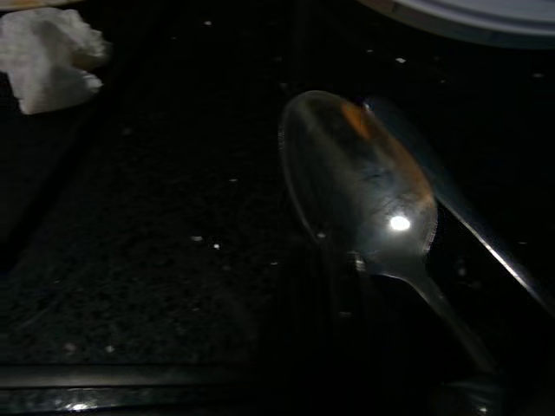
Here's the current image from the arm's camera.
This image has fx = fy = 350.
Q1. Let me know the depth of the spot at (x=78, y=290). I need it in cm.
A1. The z-distance from the camera to the spot at (x=78, y=290) is 12.0 centimetres.

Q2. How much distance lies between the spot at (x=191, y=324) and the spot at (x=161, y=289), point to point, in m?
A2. The estimated distance from the spot at (x=161, y=289) to the spot at (x=191, y=324) is 0.020 metres.

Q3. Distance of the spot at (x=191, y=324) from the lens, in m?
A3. In this image, the depth of the spot at (x=191, y=324) is roughly 0.105 metres.

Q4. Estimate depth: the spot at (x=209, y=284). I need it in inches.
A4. The camera is separated from the spot at (x=209, y=284) by 4.4 inches.

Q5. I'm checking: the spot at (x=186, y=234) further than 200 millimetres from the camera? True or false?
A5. False

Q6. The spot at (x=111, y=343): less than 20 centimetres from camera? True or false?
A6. True

